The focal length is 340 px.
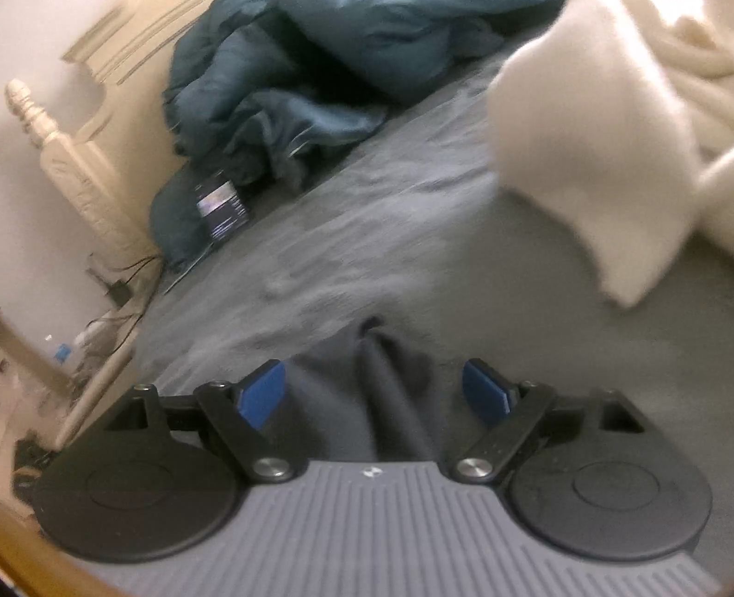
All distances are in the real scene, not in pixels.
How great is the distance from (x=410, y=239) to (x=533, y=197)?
0.271ft

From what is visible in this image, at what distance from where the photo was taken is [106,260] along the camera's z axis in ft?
2.381

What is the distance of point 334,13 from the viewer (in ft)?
1.227

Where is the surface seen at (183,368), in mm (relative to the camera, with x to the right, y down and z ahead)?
(-163, 63, 275)

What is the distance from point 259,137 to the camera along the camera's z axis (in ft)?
1.525

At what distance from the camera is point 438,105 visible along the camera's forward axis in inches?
15.61

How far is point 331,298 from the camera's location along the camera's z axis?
0.226 meters

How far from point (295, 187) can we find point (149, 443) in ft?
1.399

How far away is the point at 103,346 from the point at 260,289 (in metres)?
0.671

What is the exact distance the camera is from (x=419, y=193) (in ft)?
0.854

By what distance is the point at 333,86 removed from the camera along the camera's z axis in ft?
1.597

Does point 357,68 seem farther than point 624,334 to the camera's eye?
Yes

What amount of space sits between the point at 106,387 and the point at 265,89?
691 millimetres

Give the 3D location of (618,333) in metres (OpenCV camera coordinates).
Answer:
(0.091, 0.013, 0.102)

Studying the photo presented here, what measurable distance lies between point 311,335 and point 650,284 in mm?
180

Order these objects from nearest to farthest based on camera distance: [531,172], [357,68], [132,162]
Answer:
[531,172] → [357,68] → [132,162]

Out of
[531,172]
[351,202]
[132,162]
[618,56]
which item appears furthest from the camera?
[132,162]

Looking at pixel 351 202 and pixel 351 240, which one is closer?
pixel 351 240

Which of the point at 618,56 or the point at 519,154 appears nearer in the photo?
the point at 618,56

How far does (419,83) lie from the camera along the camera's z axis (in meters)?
0.460

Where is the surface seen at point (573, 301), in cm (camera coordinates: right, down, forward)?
(8.4, 0.2, 12.4)

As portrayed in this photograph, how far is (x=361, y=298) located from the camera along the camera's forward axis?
207 mm

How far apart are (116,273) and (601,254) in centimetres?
96.3
